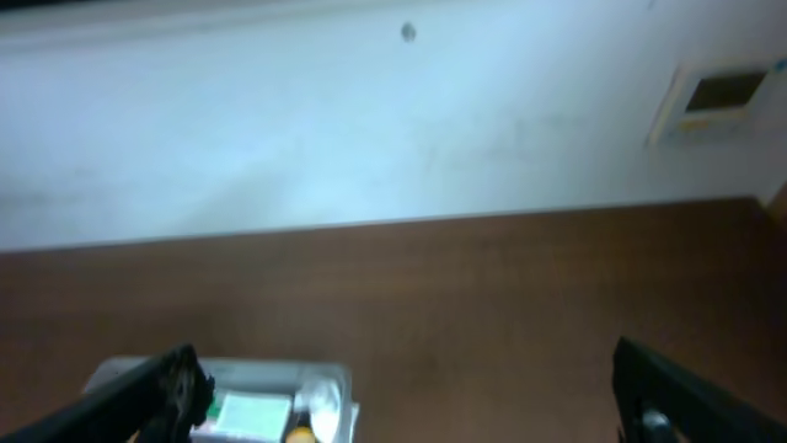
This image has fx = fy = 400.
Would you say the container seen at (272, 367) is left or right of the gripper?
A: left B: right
A
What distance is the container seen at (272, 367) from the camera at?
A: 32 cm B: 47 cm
B
